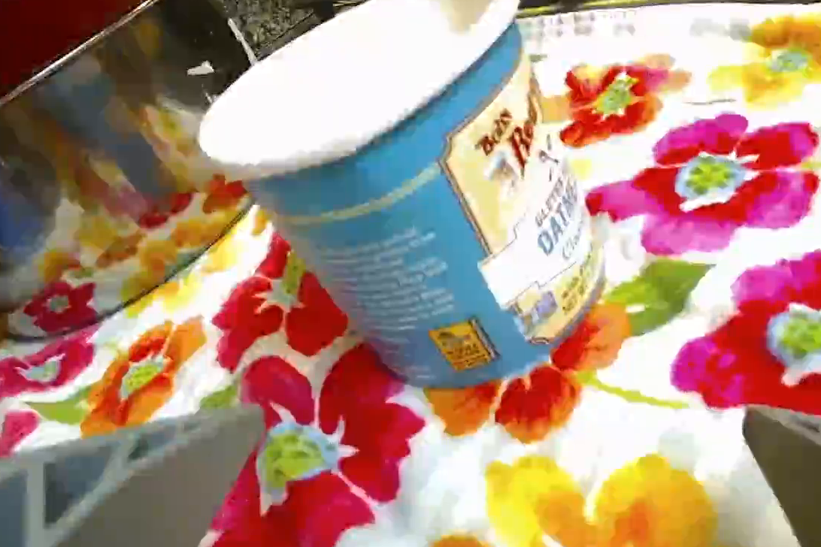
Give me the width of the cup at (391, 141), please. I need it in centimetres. 6.8 centimeters
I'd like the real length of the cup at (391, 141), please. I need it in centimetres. 11.0 centimeters
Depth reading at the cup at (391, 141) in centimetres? 14.2 centimeters
